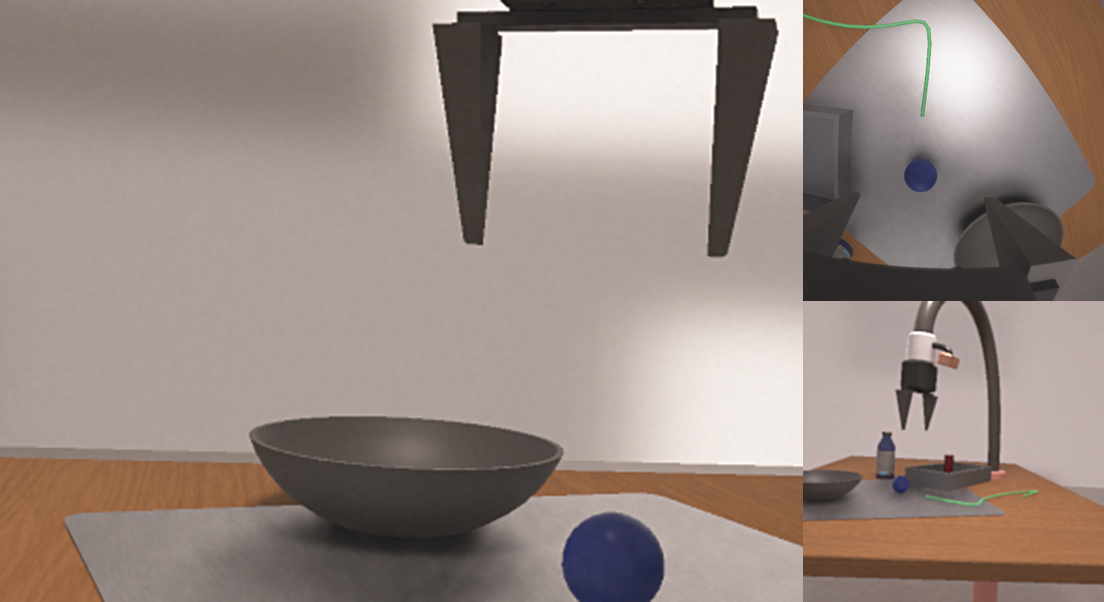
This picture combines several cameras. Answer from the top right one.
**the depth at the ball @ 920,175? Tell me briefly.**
About 26.8 cm.

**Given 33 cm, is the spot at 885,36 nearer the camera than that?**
Yes.

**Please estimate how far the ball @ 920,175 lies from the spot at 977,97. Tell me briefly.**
Around 12.0 cm.

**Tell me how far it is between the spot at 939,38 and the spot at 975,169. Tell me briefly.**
Around 18.0 cm, point to point.

